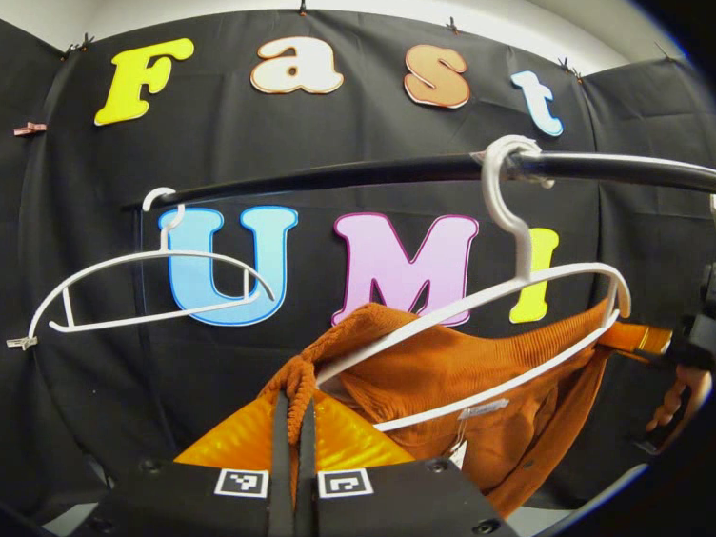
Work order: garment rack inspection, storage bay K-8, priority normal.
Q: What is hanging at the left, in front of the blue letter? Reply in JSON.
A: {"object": "white clothes hanger"}
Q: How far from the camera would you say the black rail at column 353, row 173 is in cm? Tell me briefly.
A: That's 19.1 centimetres.
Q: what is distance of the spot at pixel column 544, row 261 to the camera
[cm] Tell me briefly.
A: 75.0 centimetres.
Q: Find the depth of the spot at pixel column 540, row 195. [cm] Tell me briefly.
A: It's roughly 74.3 centimetres from the lens.
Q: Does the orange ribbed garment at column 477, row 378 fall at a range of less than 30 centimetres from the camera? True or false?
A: true
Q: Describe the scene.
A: A gripper with yellow-orange fingers pinches a rust-orange ribbed garment that is partly on a white hanger. The hanger and an empty one hang from a black rail. Behind them, colorful letters on a black cloth backdrop spell "Fast UMI".
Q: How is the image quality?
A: The picture is well lit and fairly clear, with strong wide-angle distortion and dark corners.
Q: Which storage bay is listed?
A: Bay K-8
